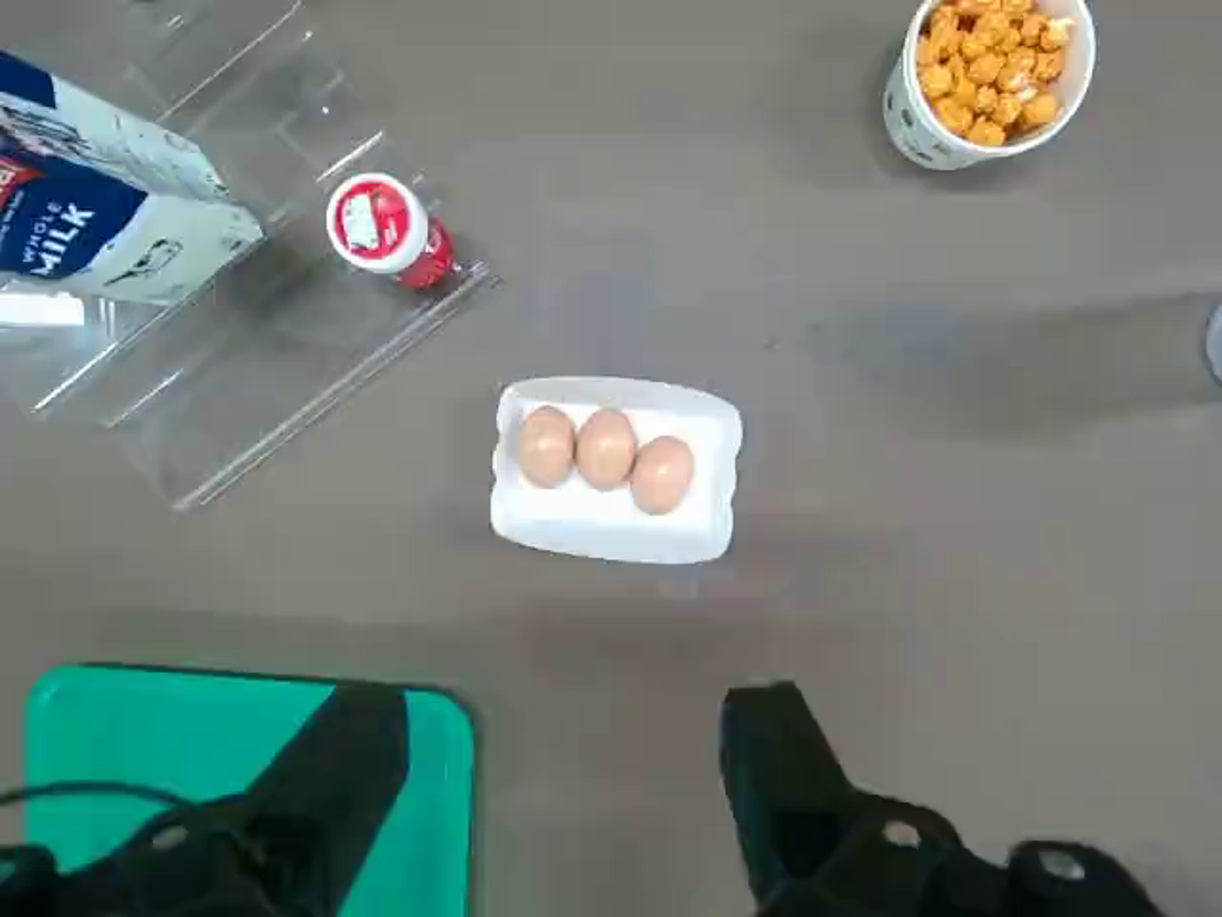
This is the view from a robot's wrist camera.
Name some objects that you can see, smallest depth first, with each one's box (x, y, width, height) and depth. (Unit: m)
- milk carton: [0, 52, 263, 254]; 0.325 m
- small red white bottle: [327, 172, 127, 118]; 0.428 m
- white paper cup: [882, 0, 214, 170]; 0.486 m
- brown egg: [517, 407, 58, 82]; 0.511 m
- brown egg: [577, 409, 61, 82]; 0.512 m
- brown egg: [632, 436, 63, 80]; 0.513 m
- white tray: [491, 376, 252, 188]; 0.533 m
- clear plastic tray: [0, 0, 495, 508]; 0.546 m
- green tray: [27, 667, 448, 250]; 0.569 m

